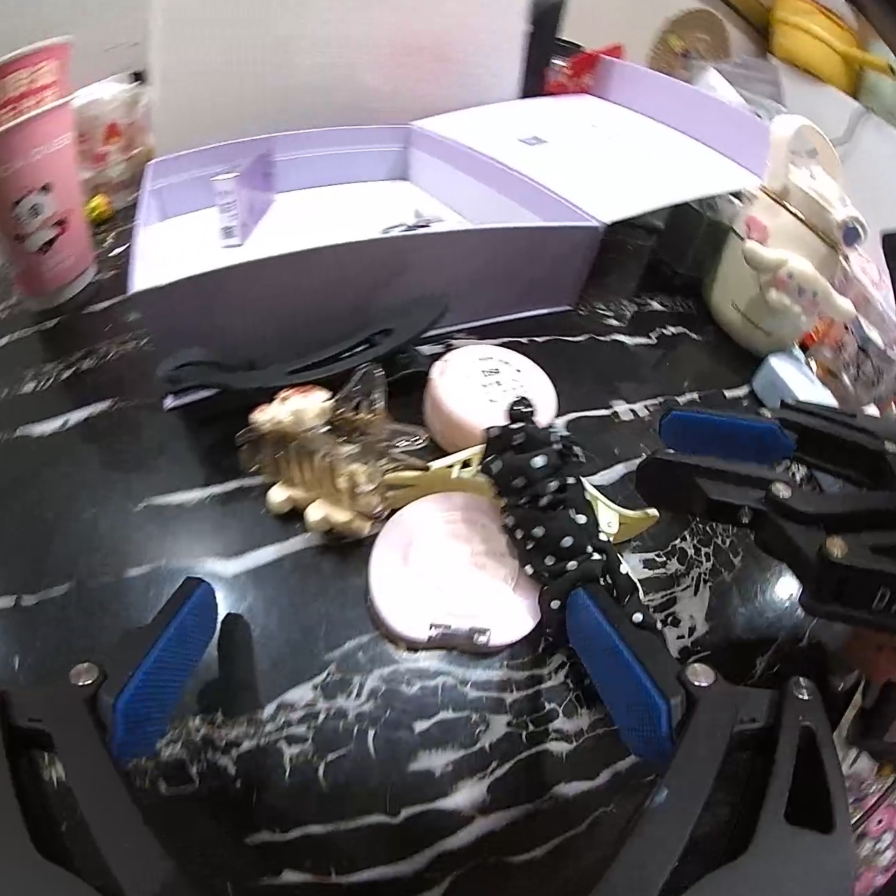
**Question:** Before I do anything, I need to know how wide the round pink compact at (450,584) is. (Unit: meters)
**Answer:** Around 0.045 m, I'd say.

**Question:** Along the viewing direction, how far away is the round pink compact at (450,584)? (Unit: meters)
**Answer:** About 0.118 m.

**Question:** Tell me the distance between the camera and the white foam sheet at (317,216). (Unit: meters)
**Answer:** 0.267 m from the camera.

